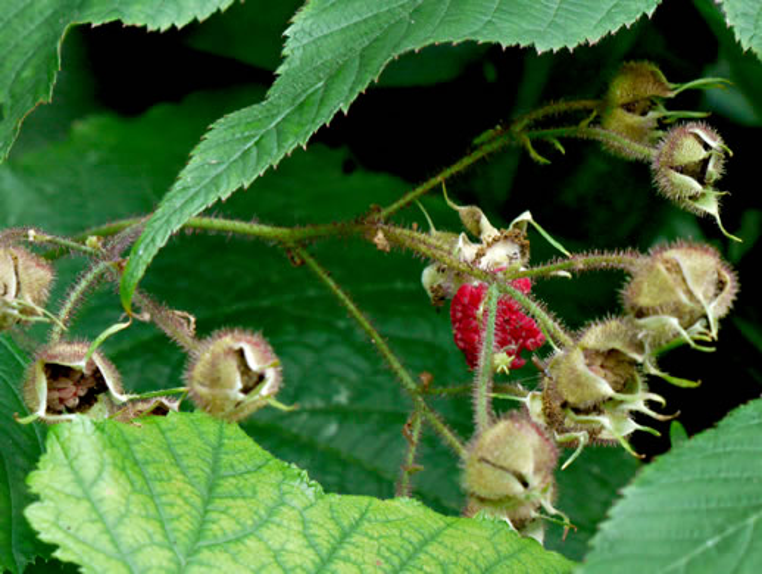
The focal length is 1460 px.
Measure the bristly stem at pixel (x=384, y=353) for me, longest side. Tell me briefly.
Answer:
Roughly 3.8 cm.
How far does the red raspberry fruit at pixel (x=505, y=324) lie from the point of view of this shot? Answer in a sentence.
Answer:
I'd say 20.7 cm.
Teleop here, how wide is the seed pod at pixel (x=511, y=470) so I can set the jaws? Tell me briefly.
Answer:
1.3 cm wide.
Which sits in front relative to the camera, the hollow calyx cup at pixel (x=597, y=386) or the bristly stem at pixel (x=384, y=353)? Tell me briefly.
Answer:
Looks like the hollow calyx cup.
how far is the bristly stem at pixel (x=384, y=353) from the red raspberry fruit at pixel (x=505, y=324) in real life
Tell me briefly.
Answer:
Straight line: 1.8 cm.
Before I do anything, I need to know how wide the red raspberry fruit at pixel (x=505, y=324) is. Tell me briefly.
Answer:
The red raspberry fruit at pixel (x=505, y=324): about 1.4 cm.
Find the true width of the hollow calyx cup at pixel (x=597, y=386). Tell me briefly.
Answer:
Just about 1.6 cm.
